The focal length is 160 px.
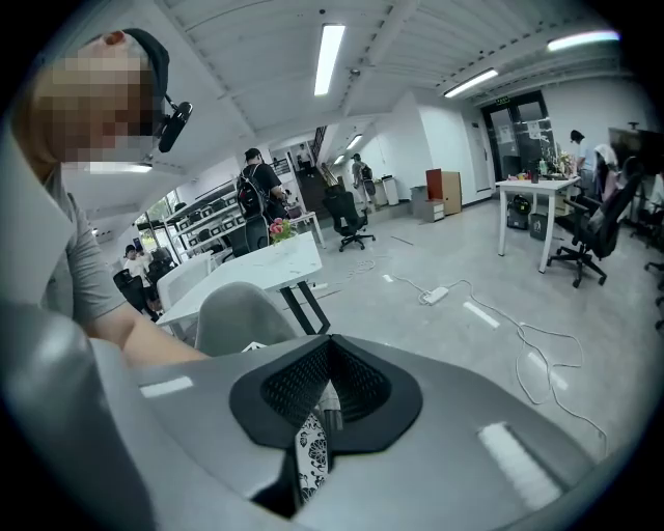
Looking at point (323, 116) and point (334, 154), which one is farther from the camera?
point (334, 154)

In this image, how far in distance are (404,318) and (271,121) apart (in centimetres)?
395.3

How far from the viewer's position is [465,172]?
270.0 centimetres

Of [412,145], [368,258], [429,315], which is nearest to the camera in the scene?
[429,315]

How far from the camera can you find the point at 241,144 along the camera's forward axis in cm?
264.6

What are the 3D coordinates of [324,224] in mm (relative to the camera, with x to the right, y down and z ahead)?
(-267, -931, 4363)

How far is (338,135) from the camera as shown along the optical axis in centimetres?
380.9

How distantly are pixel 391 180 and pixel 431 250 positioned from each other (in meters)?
2.833

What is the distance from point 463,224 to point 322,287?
2525 mm

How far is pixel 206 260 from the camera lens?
0.795m

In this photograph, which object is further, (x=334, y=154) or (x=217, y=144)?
(x=334, y=154)

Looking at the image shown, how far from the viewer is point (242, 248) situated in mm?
2259

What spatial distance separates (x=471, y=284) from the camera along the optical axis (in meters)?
1.080

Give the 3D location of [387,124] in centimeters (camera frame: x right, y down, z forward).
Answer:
(135.5, -334.1, 314.6)

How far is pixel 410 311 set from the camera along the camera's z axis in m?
1.107

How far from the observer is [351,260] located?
224.9cm

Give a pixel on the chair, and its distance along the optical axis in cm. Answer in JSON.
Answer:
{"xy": [239, 311], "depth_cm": 36.8}

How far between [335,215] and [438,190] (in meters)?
2.195
